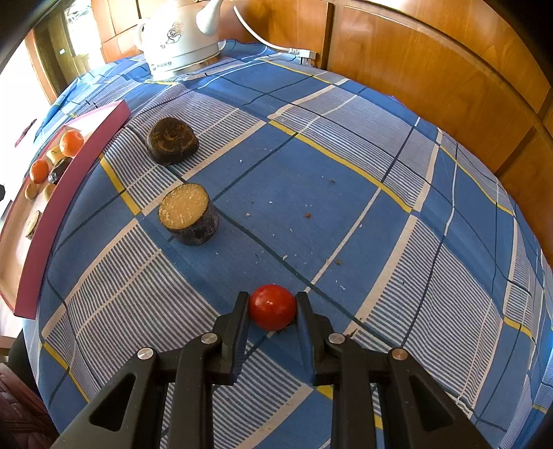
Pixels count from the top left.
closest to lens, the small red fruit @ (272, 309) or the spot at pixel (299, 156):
small red fruit @ (272, 309)
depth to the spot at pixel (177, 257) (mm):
136
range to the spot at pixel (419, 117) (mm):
225
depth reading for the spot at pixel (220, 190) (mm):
161
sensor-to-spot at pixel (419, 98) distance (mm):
229
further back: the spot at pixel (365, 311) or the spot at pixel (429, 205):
spot at pixel (429, 205)
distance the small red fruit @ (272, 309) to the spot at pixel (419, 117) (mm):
340
